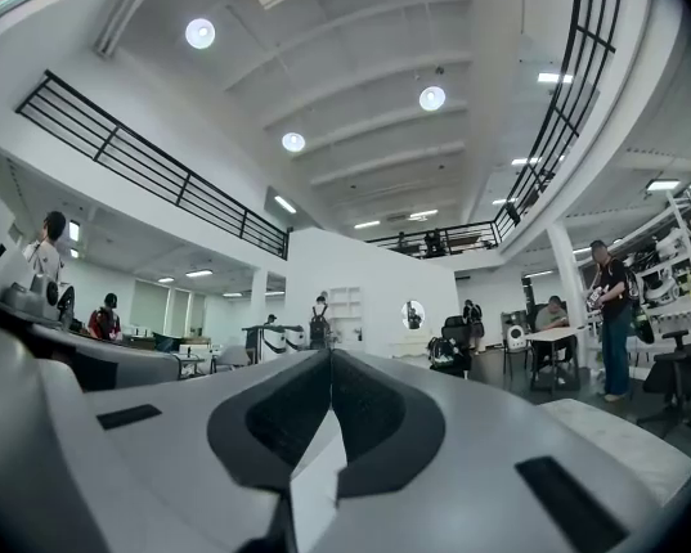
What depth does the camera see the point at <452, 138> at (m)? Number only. 4.329
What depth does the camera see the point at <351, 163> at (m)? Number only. 5.408
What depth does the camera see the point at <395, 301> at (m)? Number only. 3.654
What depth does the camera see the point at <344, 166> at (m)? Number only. 5.481
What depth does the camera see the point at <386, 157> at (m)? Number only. 5.133
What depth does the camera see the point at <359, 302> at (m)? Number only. 3.839
